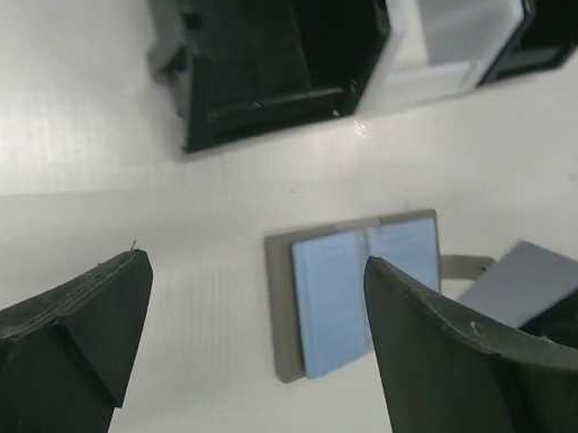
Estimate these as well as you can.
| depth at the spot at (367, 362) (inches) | 14 |
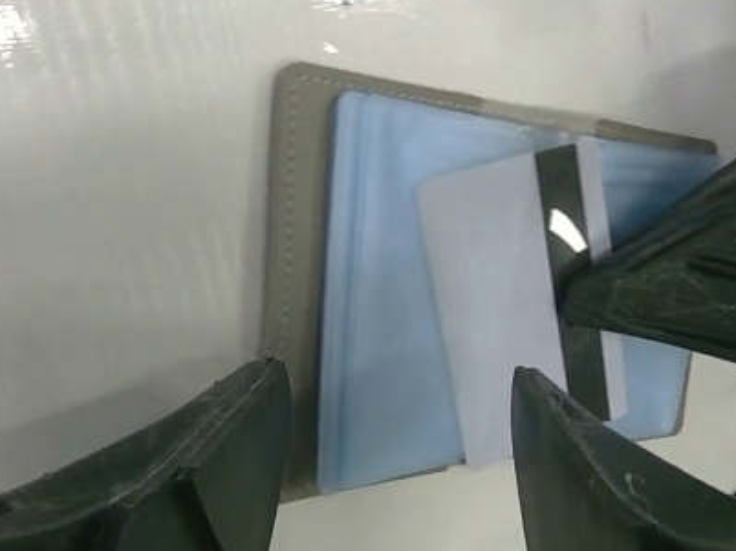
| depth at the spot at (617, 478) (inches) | 3 |
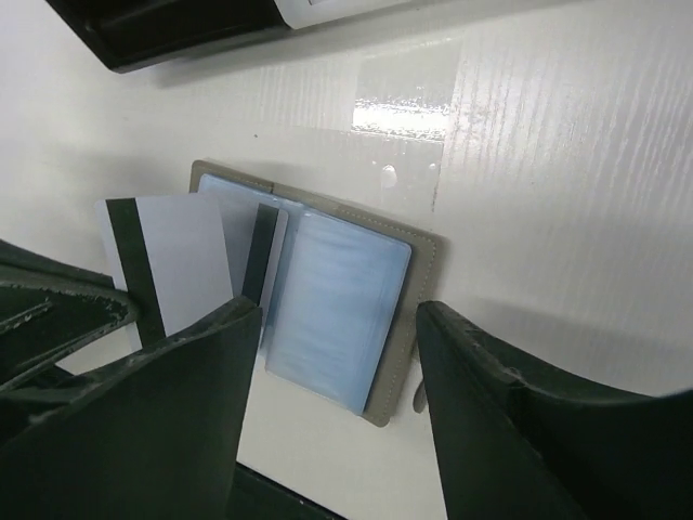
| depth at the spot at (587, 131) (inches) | 7 |
